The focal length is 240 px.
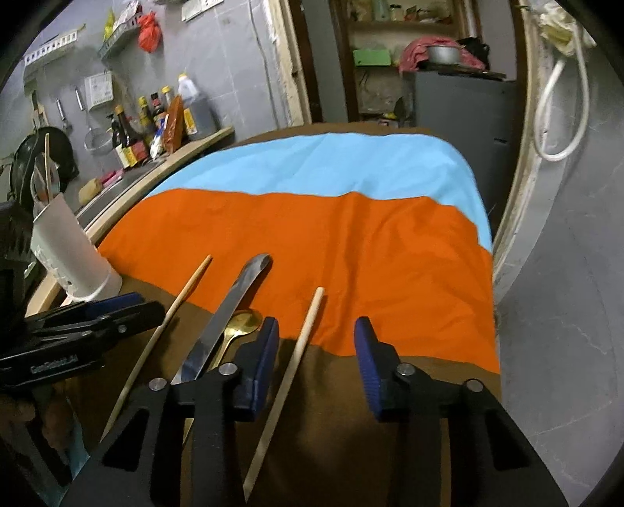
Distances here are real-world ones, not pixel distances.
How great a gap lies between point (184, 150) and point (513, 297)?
1.263m

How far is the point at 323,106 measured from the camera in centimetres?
158.1

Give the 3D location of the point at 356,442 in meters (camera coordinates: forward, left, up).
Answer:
(0.092, -0.021, -0.087)

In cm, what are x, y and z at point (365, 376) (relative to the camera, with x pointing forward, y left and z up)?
(8.8, -2.1, -4.6)

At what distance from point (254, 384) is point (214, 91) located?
0.858 metres

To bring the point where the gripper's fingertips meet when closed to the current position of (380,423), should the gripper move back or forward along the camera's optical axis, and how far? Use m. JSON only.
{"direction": "back", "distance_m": 0.032}

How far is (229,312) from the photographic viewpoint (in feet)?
0.511

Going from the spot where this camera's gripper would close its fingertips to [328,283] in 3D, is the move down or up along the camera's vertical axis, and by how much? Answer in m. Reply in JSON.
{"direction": "up", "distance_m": 0.022}

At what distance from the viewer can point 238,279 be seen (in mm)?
177

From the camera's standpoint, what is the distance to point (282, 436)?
9.8cm

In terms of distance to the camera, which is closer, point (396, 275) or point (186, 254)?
point (396, 275)

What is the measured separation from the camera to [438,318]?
134mm

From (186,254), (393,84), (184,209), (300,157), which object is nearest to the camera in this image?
(186,254)

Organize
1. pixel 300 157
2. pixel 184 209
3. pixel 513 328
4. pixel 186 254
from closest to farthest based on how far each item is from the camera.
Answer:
pixel 186 254 < pixel 184 209 < pixel 300 157 < pixel 513 328

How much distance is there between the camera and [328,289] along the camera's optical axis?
6.49 inches

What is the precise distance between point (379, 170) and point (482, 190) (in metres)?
0.975

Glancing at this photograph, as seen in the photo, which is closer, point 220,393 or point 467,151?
point 220,393

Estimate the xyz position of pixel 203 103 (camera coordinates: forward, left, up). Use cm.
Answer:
(57.8, 35.0, 50.7)

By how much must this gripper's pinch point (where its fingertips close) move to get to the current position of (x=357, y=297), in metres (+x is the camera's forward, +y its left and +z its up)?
(0.029, -0.028, 0.014)

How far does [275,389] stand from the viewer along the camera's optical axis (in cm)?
11.8

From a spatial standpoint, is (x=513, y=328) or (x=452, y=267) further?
(x=513, y=328)

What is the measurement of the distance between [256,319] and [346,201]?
13.9 centimetres

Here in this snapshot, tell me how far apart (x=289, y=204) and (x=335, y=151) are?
11.6 cm

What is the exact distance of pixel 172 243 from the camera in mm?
233

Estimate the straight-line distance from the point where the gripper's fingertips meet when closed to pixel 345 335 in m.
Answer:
0.022

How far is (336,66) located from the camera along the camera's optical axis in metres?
1.303

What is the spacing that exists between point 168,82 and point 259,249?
2.989ft
